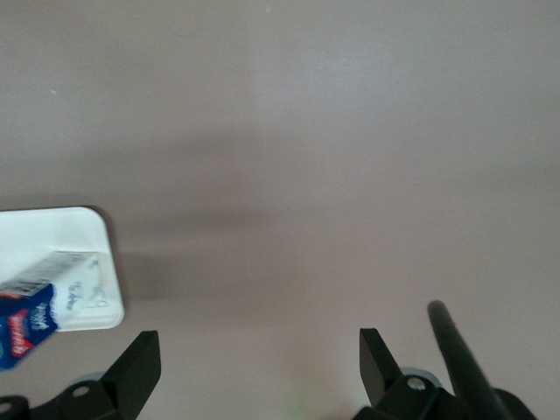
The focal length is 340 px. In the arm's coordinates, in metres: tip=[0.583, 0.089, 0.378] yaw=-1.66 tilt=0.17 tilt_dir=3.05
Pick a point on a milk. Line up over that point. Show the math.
Milk: at (35, 315)
Where the gripper would land: (272, 180)
Gap right in the image ≈ -0.298 m
Gap up in the image ≈ -0.135 m
Image right, in the arm's axes = (cos(yaw), sin(yaw)) = (cos(-1.66), sin(-1.66)) = (-0.089, -0.996)
Image up, in the arm's axes = (-sin(yaw), cos(yaw)) = (0.996, -0.089)
Move = gap right · image right + gap up · image up = -0.298 · (-0.089, -0.996) + (-0.135) · (0.996, -0.089) = (-0.108, 0.309) m
New position = tip + move = (0.583, 0.089) + (-0.108, 0.309) = (0.475, 0.398) m
Distance to move = √((-0.108)² + 0.309²) = 0.327 m
Already lined up (within 0.02 m)? 0.327 ≥ 0.02, so no
